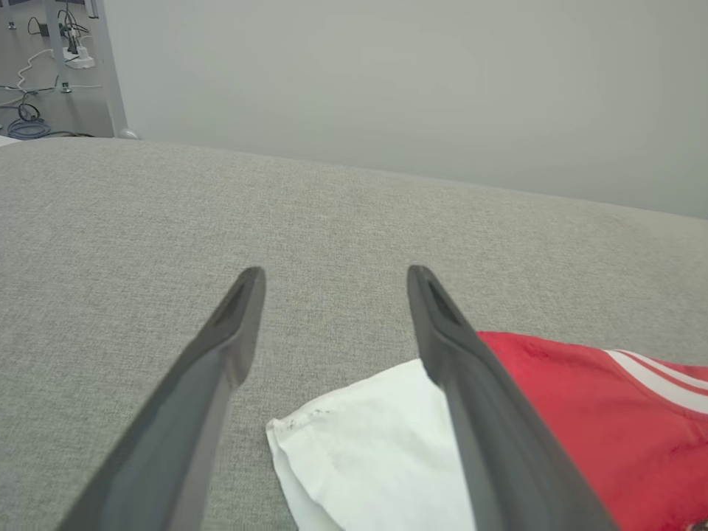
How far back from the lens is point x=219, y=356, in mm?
Around 72 mm
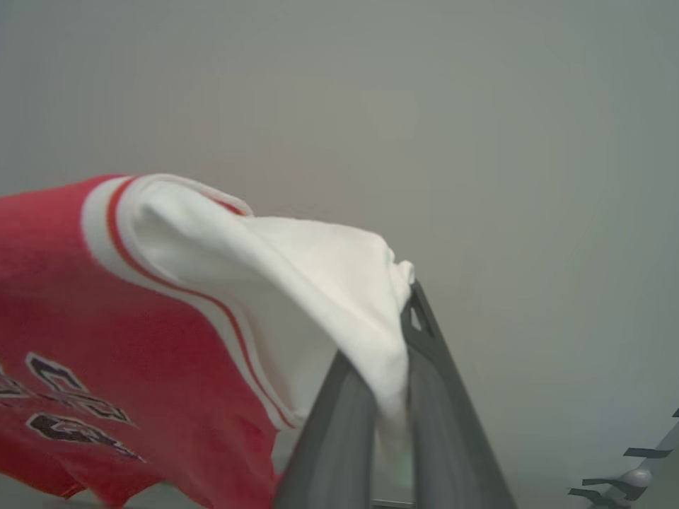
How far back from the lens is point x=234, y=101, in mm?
Around 279 mm
